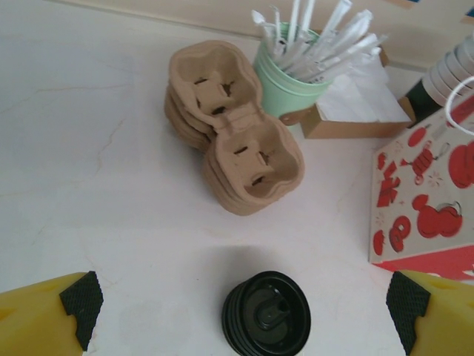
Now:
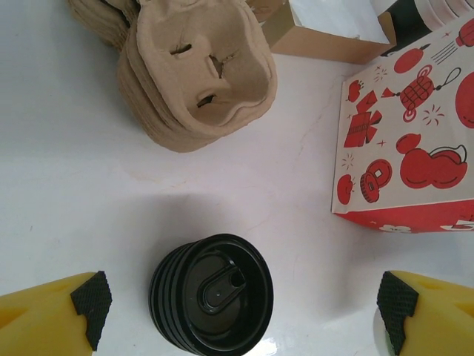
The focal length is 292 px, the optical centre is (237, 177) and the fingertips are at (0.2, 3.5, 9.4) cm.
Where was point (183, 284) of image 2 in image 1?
[243, 305]
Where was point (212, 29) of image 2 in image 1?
[259, 135]
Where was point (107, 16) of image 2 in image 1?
[197, 137]
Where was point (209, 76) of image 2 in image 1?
[259, 164]
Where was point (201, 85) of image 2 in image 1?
[254, 171]
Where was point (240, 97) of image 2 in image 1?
[279, 177]
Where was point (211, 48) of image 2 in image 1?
[260, 147]
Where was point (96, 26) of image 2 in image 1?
[190, 141]
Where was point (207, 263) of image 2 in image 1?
[261, 293]
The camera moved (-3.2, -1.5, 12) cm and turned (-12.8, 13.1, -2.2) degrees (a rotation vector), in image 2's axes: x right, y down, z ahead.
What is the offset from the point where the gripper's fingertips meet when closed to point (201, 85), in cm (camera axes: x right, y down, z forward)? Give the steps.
Match in image 1: (254, 171)
Lens distortion: small
With the camera's turn undone = (254, 171) rotated by (12.8, -13.1, 2.2) degrees = (187, 103)
Disparity in y = 103 - 85 = 18 px
Pixels from centre = 103 - 177 = -74 px
Depth = (focal length * move down - pixels from centre * move ahead) / disparity = (292 * (-1.5) - (-74) * 12) / 18 = (-438 - (-888)) / 18 = 450 / 18 = 25.0 cm
Right of the camera = (x - centre x) * depth / focal length = (201 - 237) * 25.0 / 292 = -3.1 cm
Down from the camera = (y - centre y) * depth / focal length = (85 - 177) * 25.0 / 292 = -7.9 cm
From the fingertips = (right, down, depth) - fingertips = (-3.1, -7.9, 25.0) - (0.2, 3.5, 9.4) = (-3.3, -11.4, 15.6) cm
Is that point where the fingertips would close? no
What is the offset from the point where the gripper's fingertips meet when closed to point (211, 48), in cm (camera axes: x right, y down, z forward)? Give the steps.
Match in image 1: (260, 147)
Lens distortion: small
With the camera's turn undone = (260, 147) rotated by (12.8, -13.1, 2.2) degrees = (195, 77)
Disparity in y = 77 - 48 = 29 px
Pixels from centre = 77 - 177 = -100 px
Depth = (focal length * move down - pixels from centre * move ahead) / disparity = (292 * (-1.5) - (-100) * 12) / 29 = (-438 - (-1200)) / 29 = 762 / 29 = 26.3 cm
Right of the camera = (x - centre x) * depth / focal length = (211 - 237) * 26.3 / 292 = -2.3 cm
Down from the camera = (y - centre y) * depth / focal length = (48 - 177) * 26.3 / 292 = -11.6 cm
From the fingertips = (right, down, depth) - fingertips = (-2.3, -11.6, 26.3) - (0.2, 3.5, 9.4) = (-2.5, -15.1, 16.9) cm
Is that point where the fingertips would close? no
